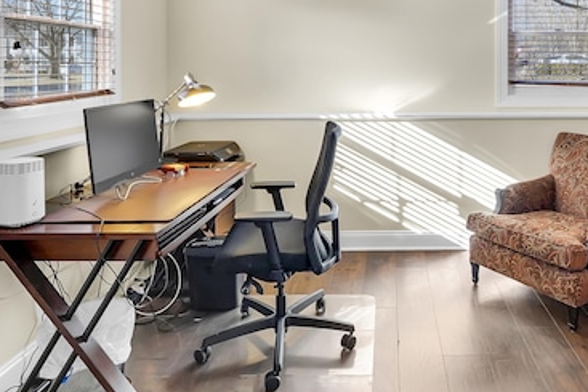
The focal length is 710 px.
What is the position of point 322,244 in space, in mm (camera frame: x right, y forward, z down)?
(126, 3075, 209)

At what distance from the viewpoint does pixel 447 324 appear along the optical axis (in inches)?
135

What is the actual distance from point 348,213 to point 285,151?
62cm

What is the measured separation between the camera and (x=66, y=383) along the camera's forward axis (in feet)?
8.87

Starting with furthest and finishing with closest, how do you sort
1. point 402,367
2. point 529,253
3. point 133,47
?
point 133,47, point 529,253, point 402,367

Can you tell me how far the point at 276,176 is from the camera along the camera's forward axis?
5063 mm

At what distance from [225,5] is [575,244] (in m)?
2.91

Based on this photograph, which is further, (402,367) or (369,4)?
(369,4)

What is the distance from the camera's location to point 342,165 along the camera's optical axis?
5062 millimetres

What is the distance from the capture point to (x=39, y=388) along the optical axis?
9.33 ft

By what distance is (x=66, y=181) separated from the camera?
11.1 ft

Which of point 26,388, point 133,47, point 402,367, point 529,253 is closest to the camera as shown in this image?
point 26,388

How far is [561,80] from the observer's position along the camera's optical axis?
4853mm

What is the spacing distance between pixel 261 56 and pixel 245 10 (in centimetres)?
32

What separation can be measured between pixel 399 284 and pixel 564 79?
195 cm

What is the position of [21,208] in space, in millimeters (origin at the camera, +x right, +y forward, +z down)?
(-893, 2451, 46)

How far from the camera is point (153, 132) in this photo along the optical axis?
3.70 m

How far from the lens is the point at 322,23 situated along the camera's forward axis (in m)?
4.95

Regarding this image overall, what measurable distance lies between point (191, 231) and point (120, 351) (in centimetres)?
54

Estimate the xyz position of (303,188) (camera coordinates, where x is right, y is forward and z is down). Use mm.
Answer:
(73, 5063, -54)

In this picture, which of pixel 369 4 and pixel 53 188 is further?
pixel 369 4

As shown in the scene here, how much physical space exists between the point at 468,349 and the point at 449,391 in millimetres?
472

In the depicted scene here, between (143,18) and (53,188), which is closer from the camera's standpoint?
(53,188)
